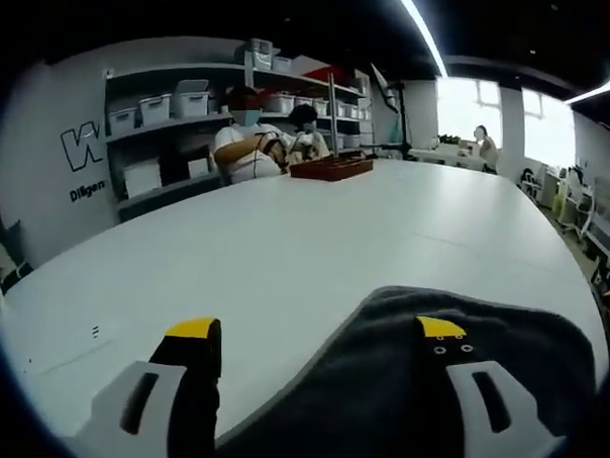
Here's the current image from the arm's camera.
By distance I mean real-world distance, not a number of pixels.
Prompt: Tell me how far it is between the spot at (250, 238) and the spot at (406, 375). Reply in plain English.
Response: The distance of the spot at (250, 238) from the spot at (406, 375) is about 33.4 cm.

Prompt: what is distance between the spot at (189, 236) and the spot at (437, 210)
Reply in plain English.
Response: The 3D distance between the spot at (189, 236) and the spot at (437, 210) comes to 57.3 cm.

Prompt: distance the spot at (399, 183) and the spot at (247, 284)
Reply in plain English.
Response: The spot at (247, 284) lies at a distance from the spot at (399, 183) of about 65.0 cm.

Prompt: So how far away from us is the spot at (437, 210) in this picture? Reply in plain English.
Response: Relative to the camera, the spot at (437, 210) sits at a depth of 44.0 cm.

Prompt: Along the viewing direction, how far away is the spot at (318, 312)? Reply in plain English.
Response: The range from the camera to the spot at (318, 312) is 20.8 cm.

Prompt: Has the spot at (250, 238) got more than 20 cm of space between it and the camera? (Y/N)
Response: Y

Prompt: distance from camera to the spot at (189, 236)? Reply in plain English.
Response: In camera coordinates, the spot at (189, 236) has a depth of 41.9 cm.

